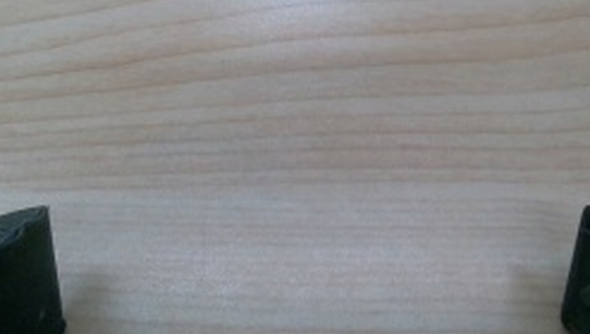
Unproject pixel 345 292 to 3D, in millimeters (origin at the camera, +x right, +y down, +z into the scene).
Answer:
(9, 24, 99)

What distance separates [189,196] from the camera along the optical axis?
0.11m

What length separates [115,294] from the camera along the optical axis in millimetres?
96

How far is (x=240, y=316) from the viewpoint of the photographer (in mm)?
95

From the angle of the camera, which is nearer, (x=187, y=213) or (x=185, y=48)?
(x=187, y=213)

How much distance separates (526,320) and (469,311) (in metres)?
0.01

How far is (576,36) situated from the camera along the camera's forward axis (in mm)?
133

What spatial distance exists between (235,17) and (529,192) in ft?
0.26

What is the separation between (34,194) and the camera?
10.5 cm

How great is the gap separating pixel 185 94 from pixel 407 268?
62 mm

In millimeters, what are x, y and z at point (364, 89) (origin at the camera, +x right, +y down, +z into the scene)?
(16, -18, 122)

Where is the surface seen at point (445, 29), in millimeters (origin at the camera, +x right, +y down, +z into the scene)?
(37, -34, 132)

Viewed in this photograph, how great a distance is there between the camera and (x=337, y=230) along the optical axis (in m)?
0.10

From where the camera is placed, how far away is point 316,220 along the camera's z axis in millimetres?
105

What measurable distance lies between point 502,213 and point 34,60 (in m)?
0.11

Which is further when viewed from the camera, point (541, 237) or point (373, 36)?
point (373, 36)

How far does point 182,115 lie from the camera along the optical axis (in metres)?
0.12

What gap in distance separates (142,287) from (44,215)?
2.6 centimetres

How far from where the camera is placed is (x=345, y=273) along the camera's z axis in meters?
0.10

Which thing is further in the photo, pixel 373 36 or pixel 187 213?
pixel 373 36
